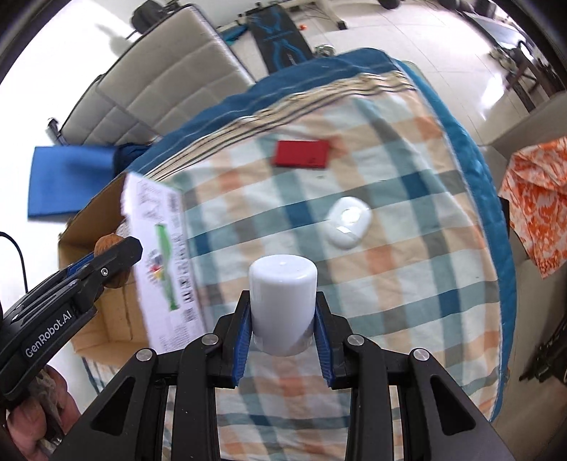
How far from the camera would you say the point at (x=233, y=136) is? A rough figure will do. About 29 centimeters.
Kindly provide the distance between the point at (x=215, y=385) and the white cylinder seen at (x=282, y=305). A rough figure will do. About 4 centimeters.
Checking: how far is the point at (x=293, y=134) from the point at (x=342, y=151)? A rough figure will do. About 7 centimeters.
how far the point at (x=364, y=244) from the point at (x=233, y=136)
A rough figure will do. About 23 centimeters.
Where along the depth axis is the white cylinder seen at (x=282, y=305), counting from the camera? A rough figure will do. About 8 centimeters.
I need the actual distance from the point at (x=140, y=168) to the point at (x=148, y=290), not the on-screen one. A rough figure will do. About 26 centimeters.
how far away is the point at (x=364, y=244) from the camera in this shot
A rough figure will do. About 23 centimeters.
